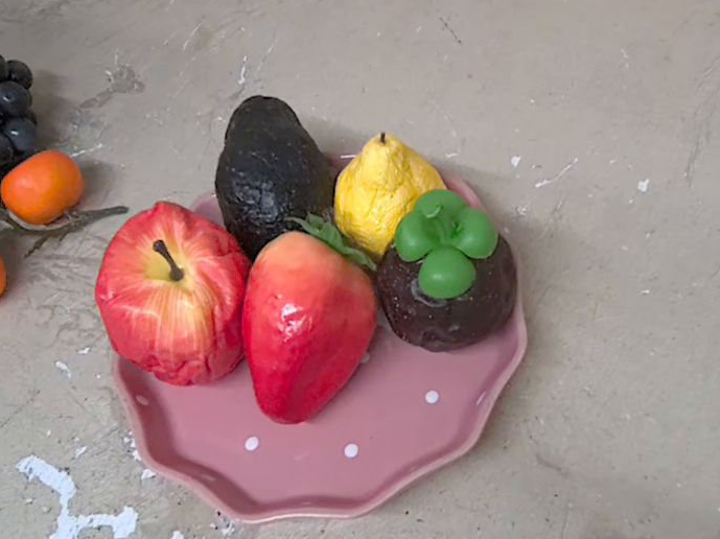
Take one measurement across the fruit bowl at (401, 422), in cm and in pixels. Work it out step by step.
Real size ~ 15.9 cm
Opposite edges: (138, 454), (498, 395)
Size in the image = sqrt((498 - 138)**2 + (454 - 395)**2) = 365 px
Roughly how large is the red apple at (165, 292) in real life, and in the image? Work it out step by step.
Real size ~ 5.9 cm
Opposite edges: (95, 288), (242, 298)
Size in the image = sqrt((242 - 95)**2 + (298 - 288)**2) = 147 px
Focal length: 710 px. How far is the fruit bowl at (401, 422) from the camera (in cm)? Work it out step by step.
Distance from the camera = focal length * real size / size in the image = 710 * 15.9 / 365 = 30.9 cm
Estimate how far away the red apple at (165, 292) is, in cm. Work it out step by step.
Distance from the camera = focal length * real size / size in the image = 710 * 5.9 / 147 = 28.5 cm
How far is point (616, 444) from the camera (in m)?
0.313
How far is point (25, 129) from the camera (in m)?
0.422
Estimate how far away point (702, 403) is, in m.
0.318
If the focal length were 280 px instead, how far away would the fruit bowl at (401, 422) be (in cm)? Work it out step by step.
Distance from the camera = focal length * real size / size in the image = 280 * 15.9 / 365 = 12.2 cm
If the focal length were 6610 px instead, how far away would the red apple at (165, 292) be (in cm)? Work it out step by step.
Distance from the camera = focal length * real size / size in the image = 6610 * 5.9 / 147 = 265.3 cm
